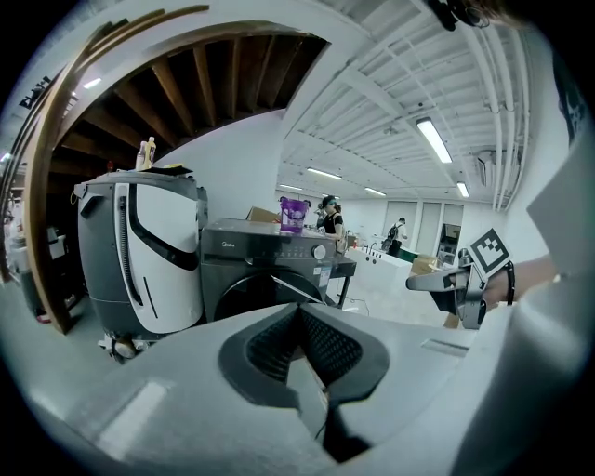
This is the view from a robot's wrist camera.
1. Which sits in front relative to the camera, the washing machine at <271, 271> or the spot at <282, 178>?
the washing machine at <271, 271>
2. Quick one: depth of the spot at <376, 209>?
approx. 569.9 centimetres
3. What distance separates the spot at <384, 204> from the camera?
approx. 555.2 centimetres
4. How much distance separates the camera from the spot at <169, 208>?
approx. 50.6 centimetres
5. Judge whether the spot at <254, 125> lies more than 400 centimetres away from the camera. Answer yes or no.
no
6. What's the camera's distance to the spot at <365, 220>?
approx. 587.4 centimetres
